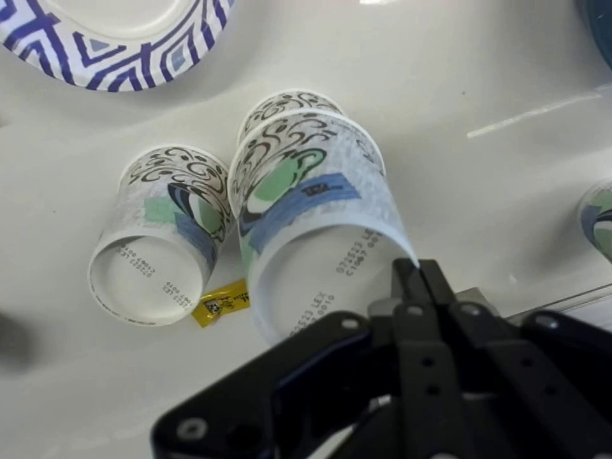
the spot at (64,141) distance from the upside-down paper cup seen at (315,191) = 23.1 cm
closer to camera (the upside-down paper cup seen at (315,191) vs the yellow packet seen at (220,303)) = the upside-down paper cup
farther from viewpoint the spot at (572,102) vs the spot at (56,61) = the spot at (572,102)
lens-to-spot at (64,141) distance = 33.4 cm
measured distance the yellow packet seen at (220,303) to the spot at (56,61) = 21.0 cm
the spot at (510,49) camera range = 32.8 cm
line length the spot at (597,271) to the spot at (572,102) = 17.2 cm
